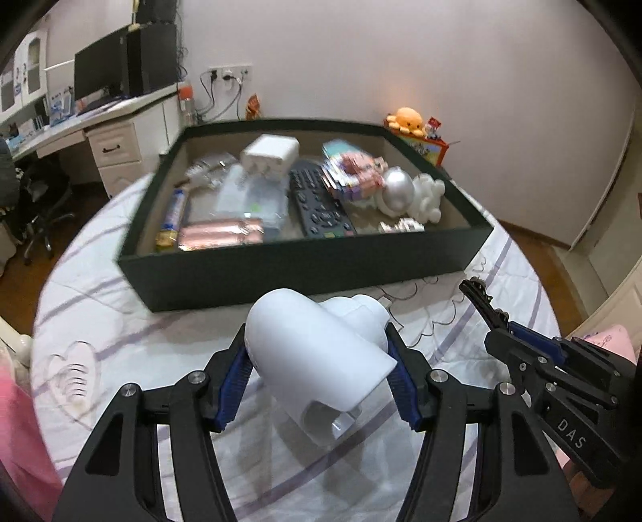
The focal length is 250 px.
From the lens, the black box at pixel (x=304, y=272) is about 15.0cm away.
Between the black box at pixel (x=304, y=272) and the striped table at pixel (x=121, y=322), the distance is 13.8cm.
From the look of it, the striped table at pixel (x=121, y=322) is 13.3cm from the camera.
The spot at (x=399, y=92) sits 104.1cm from the camera.
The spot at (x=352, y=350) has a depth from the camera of 7.1cm.
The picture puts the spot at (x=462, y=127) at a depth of 113.3cm.
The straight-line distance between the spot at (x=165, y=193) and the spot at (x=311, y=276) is 16.0cm.
